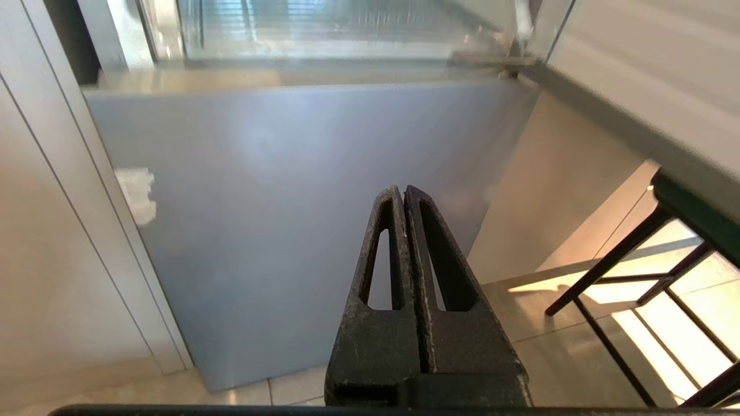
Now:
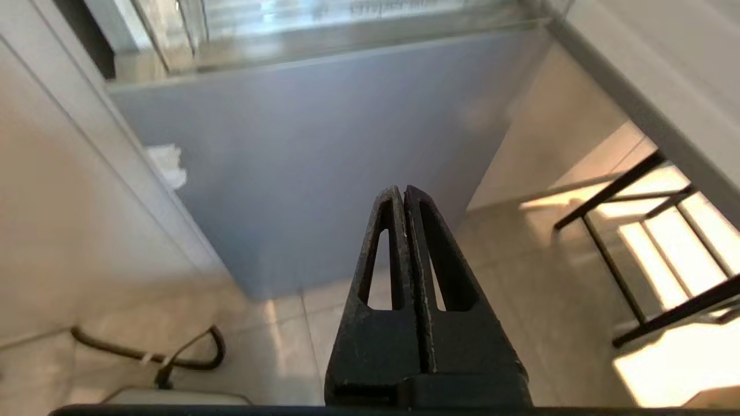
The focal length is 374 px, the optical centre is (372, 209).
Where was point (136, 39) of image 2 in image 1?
[127, 56]
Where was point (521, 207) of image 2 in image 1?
[510, 291]
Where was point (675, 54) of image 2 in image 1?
[663, 72]
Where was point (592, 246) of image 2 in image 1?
[589, 333]
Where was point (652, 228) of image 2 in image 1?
[645, 316]
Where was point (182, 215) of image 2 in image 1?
[144, 273]
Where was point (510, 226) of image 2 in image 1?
[501, 309]
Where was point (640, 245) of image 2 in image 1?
[637, 335]
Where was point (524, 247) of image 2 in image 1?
[517, 333]
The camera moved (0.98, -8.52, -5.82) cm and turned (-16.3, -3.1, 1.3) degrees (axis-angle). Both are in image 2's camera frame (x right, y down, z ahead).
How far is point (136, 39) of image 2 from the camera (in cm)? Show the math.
In image 1: (127, 56)
Lens distortion: small
Corrected for the turn = (127, 56) rotated by (16.3, 3.1, -1.3) degrees = (110, -73)
Parallax in y = -73 − 39 = -112 px
Pixels from centre = -73 − 209 = -282 px
Depth = (focal length × move down − pixels from centre × move ahead) / parallax = (374 × (-8.52) − (-282) × (-5.82)) / (-112) = (-3186.48 − 1641.24) / (-112) = -4827.72 / (-112) = 43.1 cm
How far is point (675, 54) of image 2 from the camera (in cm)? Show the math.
In image 1: (663, 72)
Lens distortion: small
Corrected for the turn = (663, 72) rotated by (16.3, 3.1, -1.3) degrees = (748, -88)
Parallax in y = -88 − 54 = -142 px
Pixels from centre = -88 − 209 = -297 px
Depth = (focal length × move down − pixels from centre × move ahead) / parallax = (374 × (-8.52) − (-297) × (-5.82)) / (-142) = (-3186.48 − 1728.54) / (-142) = -4915.02 / (-142) = 34.6 cm
